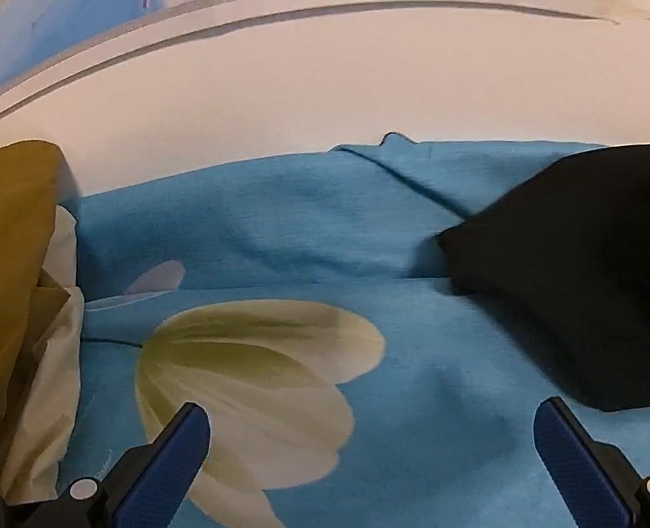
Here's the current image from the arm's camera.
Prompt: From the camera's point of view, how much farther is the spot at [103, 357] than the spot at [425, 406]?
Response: I'd say 46 millimeters.

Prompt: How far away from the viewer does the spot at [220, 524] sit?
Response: 124 millimeters from the camera.

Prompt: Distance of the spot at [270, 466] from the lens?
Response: It's about 137 millimeters away.

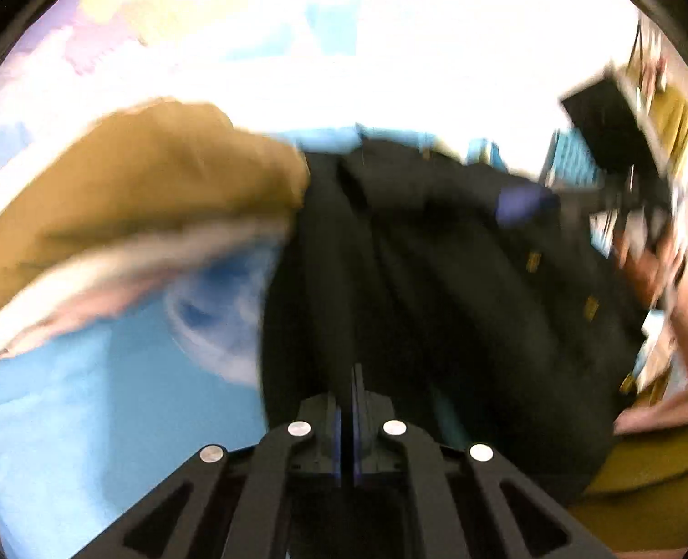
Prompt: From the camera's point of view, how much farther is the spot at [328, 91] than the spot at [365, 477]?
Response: I'd say 356 millimeters.

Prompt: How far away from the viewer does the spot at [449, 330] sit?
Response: 179 millimeters from the camera.

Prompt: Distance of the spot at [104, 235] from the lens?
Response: It's about 143 millimeters away.

